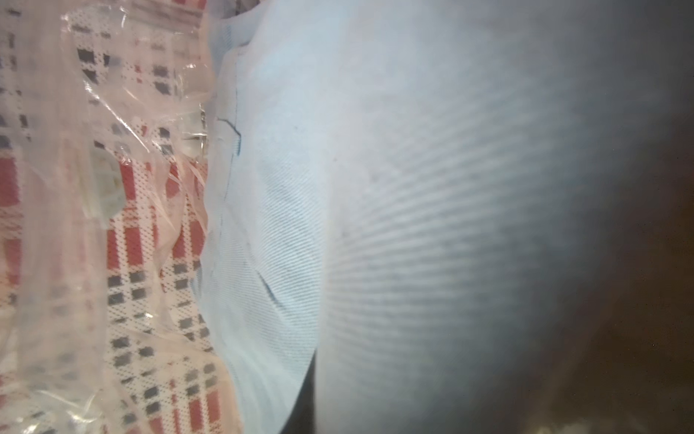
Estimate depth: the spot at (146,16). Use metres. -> Around 0.480 metres
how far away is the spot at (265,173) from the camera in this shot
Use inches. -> Around 4.6 inches
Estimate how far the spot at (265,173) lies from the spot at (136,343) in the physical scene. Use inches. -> Around 23.5 inches
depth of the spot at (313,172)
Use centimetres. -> Around 8.7 centimetres
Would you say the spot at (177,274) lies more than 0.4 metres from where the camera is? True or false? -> True
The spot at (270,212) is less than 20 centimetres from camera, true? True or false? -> True
